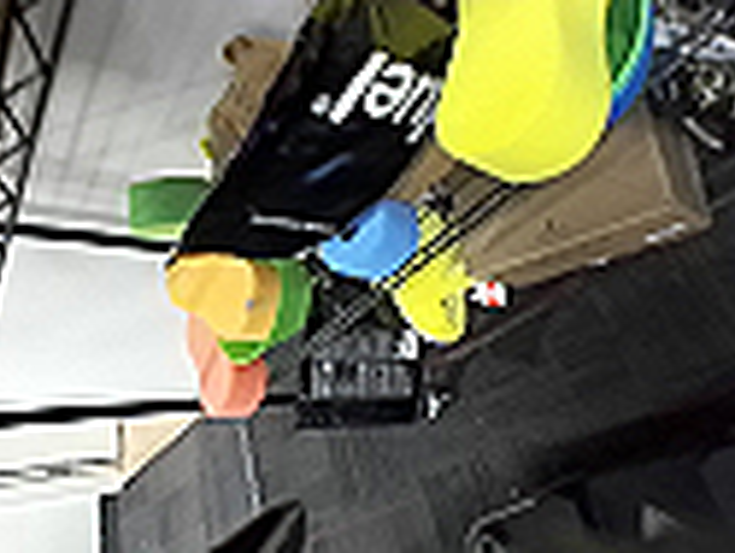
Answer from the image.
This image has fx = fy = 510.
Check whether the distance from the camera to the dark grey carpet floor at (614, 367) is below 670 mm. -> No
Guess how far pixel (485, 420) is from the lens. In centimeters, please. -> 119 cm
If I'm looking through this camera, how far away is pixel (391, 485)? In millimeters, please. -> 1403 mm
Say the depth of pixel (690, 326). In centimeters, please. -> 89 cm
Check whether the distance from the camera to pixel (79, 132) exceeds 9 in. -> Yes
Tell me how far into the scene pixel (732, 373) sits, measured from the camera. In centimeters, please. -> 83 cm
